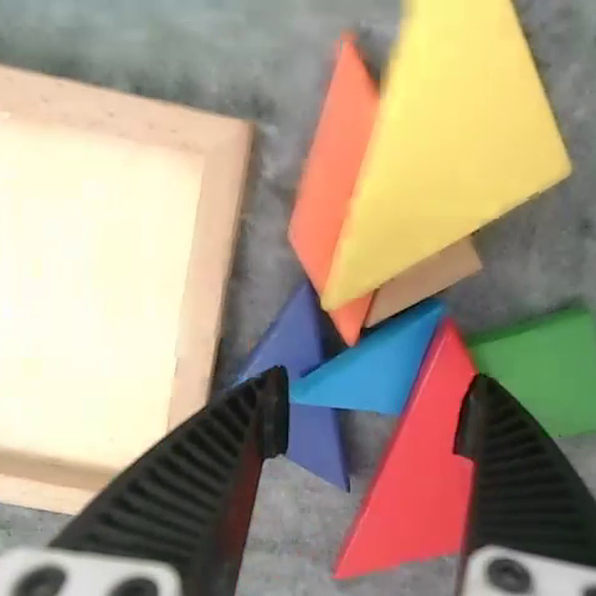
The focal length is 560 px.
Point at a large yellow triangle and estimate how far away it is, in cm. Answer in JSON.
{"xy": [465, 143], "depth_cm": 12.7}
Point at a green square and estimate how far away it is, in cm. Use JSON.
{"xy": [545, 359], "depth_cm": 15.3}
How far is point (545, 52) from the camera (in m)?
0.134
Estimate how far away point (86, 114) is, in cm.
13.2
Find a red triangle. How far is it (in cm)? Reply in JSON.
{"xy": [412, 512], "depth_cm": 16.7}
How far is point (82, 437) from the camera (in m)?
0.168
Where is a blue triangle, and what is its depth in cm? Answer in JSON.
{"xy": [371, 378], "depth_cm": 14.9}
